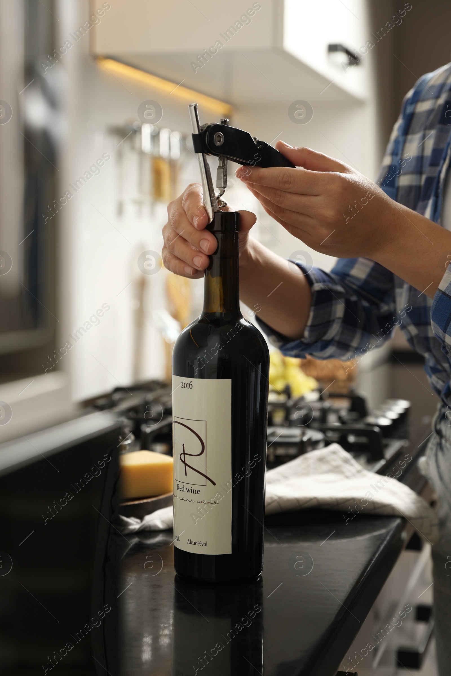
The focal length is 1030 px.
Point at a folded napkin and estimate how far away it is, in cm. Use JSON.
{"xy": [326, 492], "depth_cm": 103.8}
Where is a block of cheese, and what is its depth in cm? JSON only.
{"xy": [145, 475], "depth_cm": 102.5}
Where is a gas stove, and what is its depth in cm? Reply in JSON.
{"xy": [282, 424], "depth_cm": 150.8}
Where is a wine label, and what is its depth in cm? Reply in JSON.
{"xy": [202, 465], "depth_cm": 83.5}
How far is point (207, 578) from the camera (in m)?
0.855
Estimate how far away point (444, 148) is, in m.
1.161
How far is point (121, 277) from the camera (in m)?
1.759
